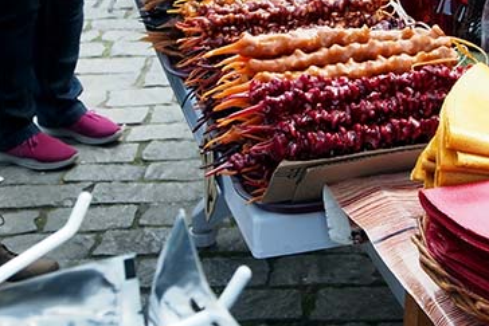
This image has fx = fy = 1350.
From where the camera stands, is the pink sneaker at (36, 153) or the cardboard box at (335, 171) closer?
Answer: the cardboard box
